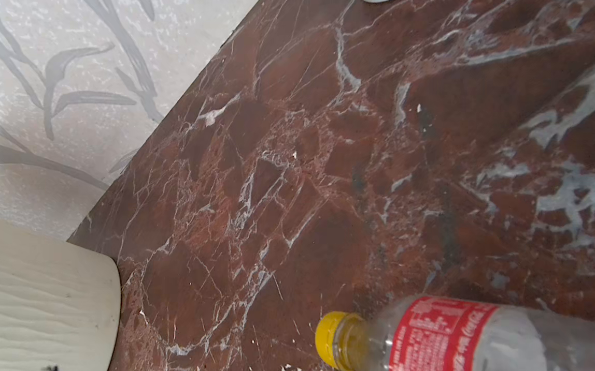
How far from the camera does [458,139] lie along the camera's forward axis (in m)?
0.235

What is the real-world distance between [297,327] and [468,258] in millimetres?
117

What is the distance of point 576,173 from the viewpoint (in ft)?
0.646

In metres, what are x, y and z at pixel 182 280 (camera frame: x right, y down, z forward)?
(-0.126, 0.097, 0.361)

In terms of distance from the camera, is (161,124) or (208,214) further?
(161,124)

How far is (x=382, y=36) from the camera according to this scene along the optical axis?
0.977ft

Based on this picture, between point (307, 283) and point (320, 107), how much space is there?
14.0 centimetres

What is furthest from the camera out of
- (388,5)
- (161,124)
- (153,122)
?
(153,122)

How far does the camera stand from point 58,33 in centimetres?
41.8

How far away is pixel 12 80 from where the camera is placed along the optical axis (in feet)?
1.444

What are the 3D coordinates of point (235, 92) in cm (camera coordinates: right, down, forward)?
(-7.7, -10.3, 41.3)

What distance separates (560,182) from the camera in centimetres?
19.9

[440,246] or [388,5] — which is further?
[388,5]

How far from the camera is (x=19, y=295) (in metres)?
0.327

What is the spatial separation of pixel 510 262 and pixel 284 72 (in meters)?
0.247

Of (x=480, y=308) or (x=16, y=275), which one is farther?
(x=16, y=275)

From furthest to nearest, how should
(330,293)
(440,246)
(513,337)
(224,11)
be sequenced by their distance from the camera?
(224,11), (330,293), (440,246), (513,337)

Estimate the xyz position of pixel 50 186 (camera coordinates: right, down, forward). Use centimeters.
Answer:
(-48.6, 0.1, 59.8)

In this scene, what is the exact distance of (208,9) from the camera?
46.0 centimetres

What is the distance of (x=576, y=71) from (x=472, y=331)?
141 mm

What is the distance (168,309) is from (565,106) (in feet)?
1.141

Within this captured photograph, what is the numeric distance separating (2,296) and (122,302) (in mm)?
146

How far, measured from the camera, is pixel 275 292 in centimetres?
28.0
